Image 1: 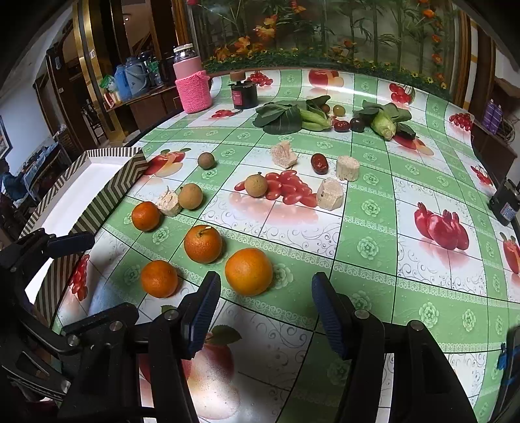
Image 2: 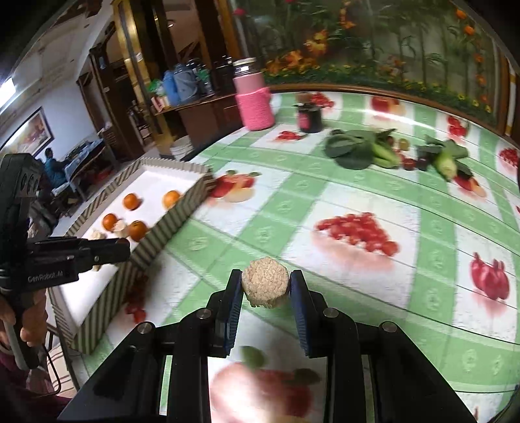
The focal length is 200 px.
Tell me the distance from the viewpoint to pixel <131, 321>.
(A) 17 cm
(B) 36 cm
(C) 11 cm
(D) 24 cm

A

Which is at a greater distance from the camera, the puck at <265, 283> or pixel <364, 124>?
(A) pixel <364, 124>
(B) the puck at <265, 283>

A

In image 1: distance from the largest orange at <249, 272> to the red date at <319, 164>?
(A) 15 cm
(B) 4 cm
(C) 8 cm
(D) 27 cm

A

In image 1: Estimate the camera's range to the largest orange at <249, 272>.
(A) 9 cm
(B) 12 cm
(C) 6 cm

B

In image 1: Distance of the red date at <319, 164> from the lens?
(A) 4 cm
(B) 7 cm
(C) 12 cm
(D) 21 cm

D

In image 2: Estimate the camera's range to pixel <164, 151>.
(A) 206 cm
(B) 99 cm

A

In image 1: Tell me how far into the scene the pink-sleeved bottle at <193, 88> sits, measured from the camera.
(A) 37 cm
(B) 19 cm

A

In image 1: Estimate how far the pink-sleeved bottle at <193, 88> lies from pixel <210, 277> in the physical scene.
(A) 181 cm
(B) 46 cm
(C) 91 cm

B

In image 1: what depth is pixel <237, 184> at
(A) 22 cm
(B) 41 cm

A

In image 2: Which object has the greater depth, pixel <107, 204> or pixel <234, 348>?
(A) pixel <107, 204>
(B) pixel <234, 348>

A

